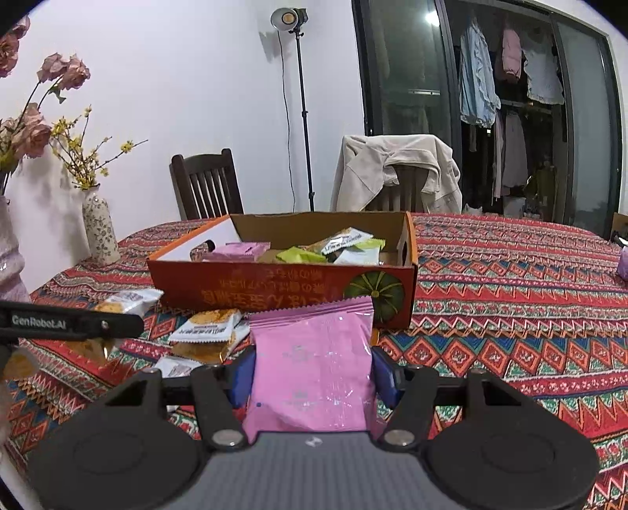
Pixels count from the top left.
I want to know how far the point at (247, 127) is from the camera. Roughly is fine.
137 cm

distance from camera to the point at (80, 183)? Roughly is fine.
47 cm

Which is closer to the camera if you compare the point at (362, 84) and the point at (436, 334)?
the point at (436, 334)

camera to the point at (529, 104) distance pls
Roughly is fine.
206 cm

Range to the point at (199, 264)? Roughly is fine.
31 cm

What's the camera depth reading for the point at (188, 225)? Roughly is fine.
82 cm

